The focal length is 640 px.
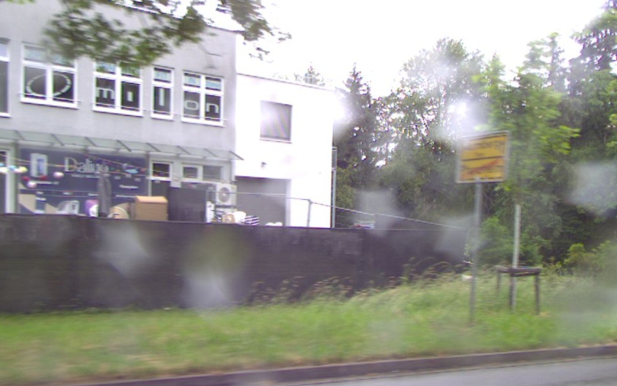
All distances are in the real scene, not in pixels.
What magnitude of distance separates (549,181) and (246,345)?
54.0 metres

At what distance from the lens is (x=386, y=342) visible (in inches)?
317

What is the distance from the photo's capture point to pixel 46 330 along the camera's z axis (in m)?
7.54

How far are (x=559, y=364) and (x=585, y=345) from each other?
1.67ft

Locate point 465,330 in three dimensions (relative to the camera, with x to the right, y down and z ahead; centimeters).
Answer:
(226, 190, 923)

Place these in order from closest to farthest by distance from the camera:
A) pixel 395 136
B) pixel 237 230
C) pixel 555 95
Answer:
pixel 555 95
pixel 237 230
pixel 395 136

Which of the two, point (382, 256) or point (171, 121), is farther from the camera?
point (171, 121)

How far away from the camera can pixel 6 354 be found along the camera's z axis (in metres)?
6.32

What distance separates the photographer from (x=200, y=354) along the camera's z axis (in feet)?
22.1

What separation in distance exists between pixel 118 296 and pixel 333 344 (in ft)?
21.6

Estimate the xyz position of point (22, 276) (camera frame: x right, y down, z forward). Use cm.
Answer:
(-534, 149, 1172)

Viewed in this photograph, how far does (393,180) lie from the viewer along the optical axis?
6442cm

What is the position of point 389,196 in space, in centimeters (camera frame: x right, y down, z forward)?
(827, 48, 6684)

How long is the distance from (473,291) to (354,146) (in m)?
58.0

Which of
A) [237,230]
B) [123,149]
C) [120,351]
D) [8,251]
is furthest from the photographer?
[123,149]

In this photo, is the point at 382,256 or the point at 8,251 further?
the point at 382,256

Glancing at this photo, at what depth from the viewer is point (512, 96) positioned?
1209cm

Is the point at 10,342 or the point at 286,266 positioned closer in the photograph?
the point at 10,342

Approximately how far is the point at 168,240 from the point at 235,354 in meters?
6.75

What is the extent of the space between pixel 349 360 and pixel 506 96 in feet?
20.8

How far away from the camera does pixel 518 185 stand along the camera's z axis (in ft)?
38.9

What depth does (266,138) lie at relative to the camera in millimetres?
30994

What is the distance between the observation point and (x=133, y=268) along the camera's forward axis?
507 inches
